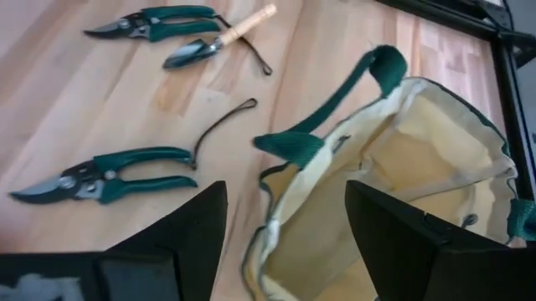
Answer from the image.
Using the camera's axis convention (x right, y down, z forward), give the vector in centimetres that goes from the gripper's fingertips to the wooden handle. (-5.1, -18.0, 26.2)
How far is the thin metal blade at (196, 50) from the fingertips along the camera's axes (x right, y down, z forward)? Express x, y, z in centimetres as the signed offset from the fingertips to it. (-10.1, -14.4, 23.9)
